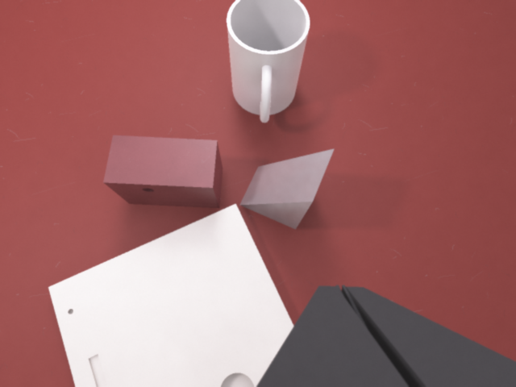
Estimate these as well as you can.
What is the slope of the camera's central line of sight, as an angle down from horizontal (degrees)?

About 72 degrees

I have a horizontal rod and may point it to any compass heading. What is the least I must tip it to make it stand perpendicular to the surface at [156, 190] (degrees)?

About 1 degree

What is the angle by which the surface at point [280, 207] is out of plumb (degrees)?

About 0 degrees

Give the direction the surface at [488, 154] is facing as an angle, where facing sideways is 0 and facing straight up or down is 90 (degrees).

About 90 degrees

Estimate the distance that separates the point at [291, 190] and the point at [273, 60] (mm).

About 129 millimeters

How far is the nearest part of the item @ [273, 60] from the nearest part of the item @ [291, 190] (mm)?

About 46 millimeters

